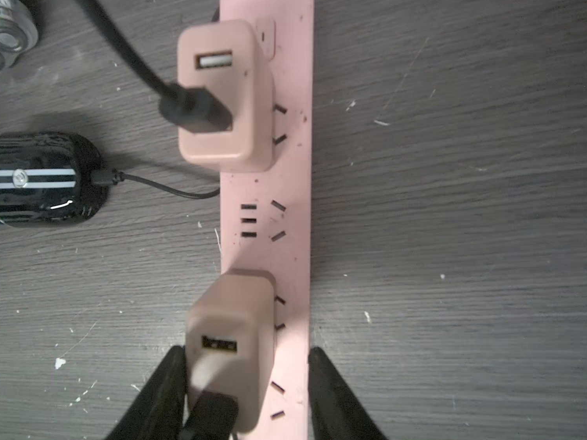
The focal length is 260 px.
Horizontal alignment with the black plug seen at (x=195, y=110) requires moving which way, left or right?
Left.
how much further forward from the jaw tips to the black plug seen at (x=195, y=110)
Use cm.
About 1.6 centimetres.
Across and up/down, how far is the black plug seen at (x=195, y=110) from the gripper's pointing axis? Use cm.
Left by 1.8 centimetres, up by 7.8 centimetres.
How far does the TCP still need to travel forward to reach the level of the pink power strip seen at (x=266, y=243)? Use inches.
About 1.5 inches.
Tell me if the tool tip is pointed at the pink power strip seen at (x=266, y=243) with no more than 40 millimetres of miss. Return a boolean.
True
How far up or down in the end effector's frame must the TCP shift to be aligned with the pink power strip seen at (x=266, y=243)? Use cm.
Up by 2.2 centimetres.
